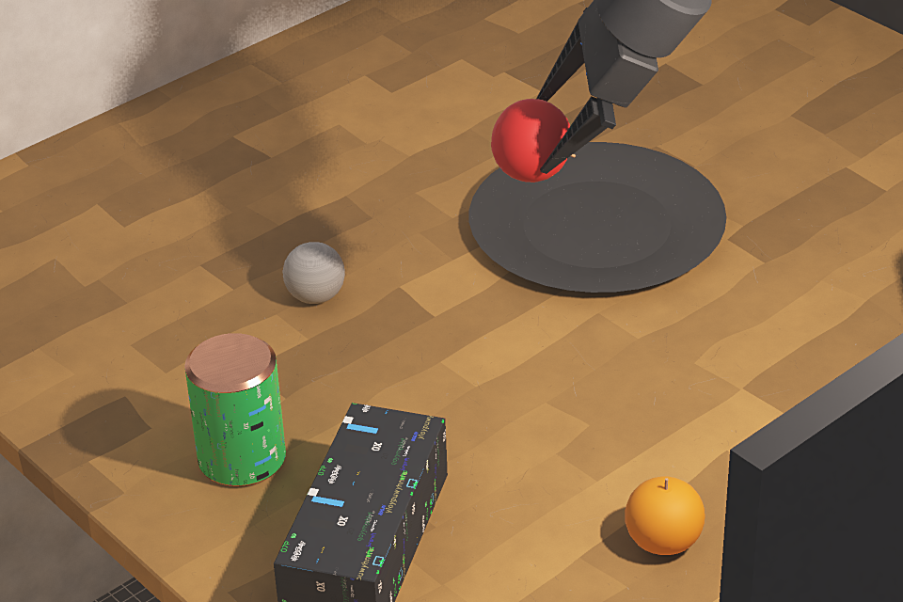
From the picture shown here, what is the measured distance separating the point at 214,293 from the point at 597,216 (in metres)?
0.374

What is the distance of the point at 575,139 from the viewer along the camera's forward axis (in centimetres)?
162.6

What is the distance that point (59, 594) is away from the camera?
2.503 m

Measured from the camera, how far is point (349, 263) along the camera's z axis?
1.989 m

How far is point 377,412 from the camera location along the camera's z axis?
172.3 cm

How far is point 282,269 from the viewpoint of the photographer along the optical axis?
6.513 feet

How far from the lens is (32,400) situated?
184.6 centimetres

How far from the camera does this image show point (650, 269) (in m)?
1.951

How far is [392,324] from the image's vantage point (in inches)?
75.43

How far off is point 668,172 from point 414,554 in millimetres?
563

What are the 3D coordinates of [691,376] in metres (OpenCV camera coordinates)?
(0.210, 0.066, 1.846)

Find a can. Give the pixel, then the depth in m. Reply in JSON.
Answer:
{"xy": [235, 409], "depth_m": 1.695}

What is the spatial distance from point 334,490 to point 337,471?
22 mm

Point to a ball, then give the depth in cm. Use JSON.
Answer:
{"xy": [313, 273], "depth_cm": 190.4}

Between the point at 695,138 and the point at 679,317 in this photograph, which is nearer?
the point at 679,317

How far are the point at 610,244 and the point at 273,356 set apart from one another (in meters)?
0.420

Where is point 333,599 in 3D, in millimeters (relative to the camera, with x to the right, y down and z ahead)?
(-89, 226, 1597)

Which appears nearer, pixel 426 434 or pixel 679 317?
pixel 426 434

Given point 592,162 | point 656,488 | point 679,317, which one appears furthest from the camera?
point 592,162
